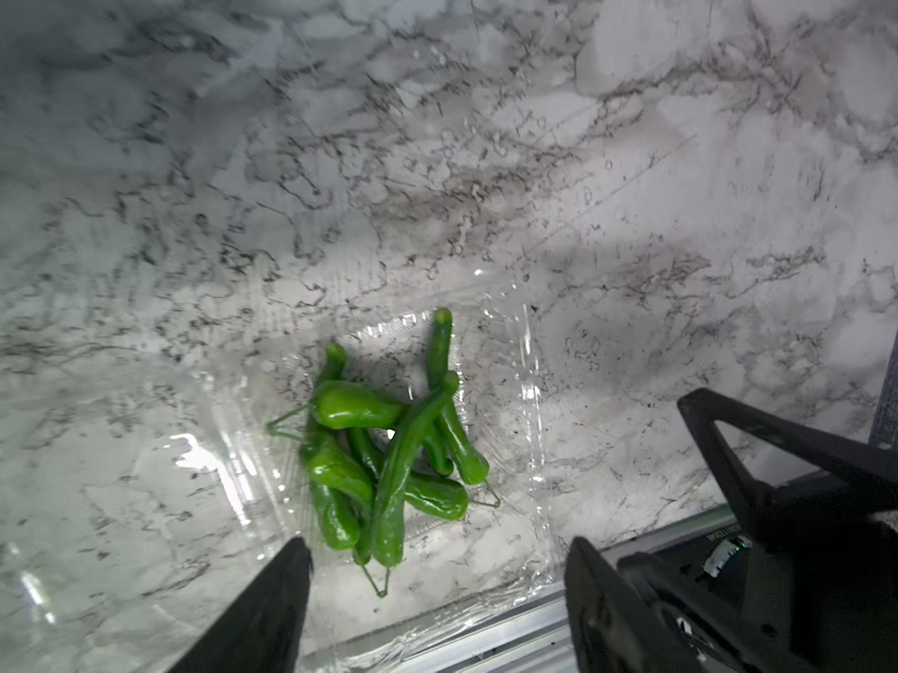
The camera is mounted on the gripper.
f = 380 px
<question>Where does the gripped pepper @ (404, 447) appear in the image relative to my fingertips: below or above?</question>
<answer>above</answer>
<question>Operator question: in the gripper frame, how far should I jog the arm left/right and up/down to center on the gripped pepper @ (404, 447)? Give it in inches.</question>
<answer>0.4 inches to the left and 1.5 inches down</answer>
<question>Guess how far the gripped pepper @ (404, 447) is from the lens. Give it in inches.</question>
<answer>7.3 inches</answer>
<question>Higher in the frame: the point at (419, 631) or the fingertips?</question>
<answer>the fingertips</answer>
